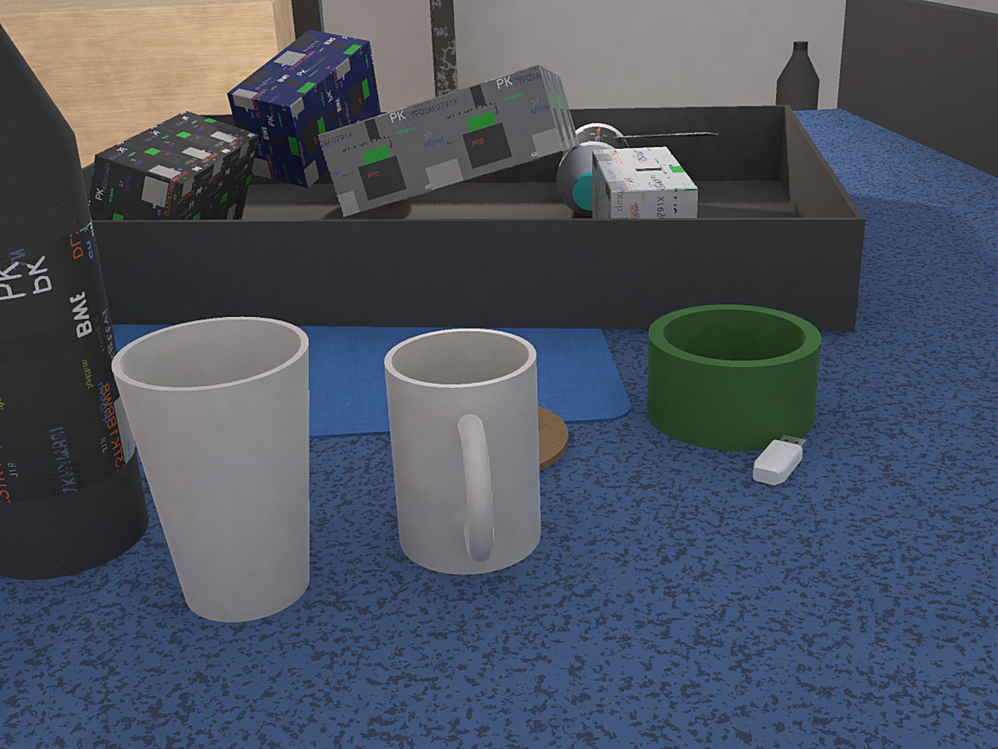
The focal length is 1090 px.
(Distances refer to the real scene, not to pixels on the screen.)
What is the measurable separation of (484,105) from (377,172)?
0.089 meters

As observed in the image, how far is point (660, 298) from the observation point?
72.1 centimetres

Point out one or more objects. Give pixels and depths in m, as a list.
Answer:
- USB stick (778,460): 0.542 m

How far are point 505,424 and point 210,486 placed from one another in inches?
4.75

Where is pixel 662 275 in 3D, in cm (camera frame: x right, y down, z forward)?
(10.7, -6.4, 71.5)

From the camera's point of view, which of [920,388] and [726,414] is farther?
[920,388]

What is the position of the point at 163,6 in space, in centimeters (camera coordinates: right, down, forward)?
(-59.0, -64.7, 192.3)

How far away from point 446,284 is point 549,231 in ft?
0.259

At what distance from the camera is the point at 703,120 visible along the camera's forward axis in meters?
1.058

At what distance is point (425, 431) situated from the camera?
0.454 meters

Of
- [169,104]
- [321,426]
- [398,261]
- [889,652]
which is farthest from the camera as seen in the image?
[169,104]

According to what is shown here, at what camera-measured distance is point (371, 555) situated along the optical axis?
1.624ft

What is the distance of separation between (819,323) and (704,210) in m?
0.291

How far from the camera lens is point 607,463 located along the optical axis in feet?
1.859

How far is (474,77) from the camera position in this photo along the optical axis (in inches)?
140.16

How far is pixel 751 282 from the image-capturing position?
710 mm

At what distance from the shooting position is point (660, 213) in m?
0.778

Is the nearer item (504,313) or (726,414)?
(726,414)
